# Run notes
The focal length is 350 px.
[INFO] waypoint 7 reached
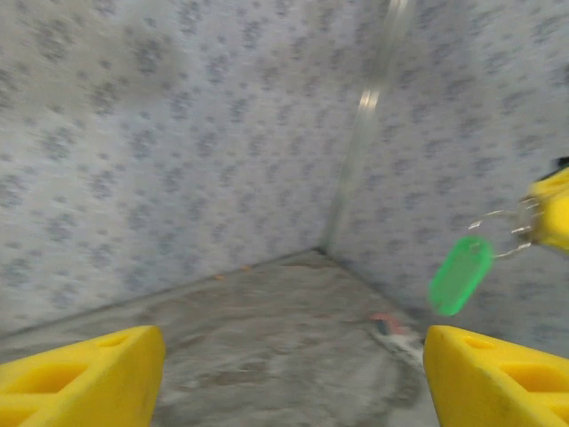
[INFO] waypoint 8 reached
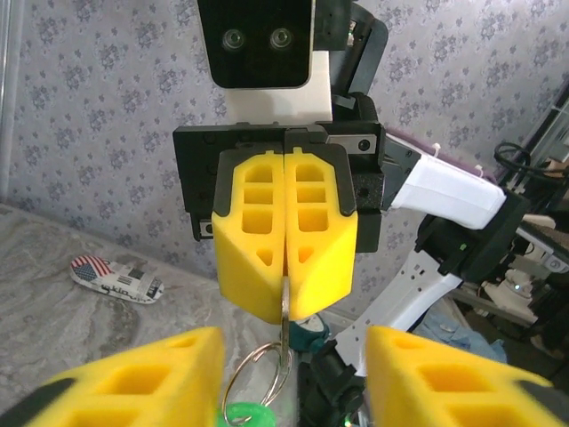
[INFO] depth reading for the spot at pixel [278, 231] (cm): 11.6
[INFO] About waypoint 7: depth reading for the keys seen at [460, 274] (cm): 18.3
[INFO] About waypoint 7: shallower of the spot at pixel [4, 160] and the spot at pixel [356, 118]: spot at pixel [4, 160]
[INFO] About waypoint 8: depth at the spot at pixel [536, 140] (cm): 70.3
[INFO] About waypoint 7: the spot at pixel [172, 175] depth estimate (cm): 61.3
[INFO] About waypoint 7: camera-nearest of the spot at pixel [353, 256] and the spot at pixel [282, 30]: spot at pixel [282, 30]
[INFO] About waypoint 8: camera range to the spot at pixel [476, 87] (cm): 67.4
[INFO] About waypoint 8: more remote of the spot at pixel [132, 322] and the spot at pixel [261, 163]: spot at pixel [132, 322]
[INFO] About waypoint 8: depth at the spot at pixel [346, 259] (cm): 12.1
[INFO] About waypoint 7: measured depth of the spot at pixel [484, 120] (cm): 70.6
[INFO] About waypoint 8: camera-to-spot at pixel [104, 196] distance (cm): 78.3
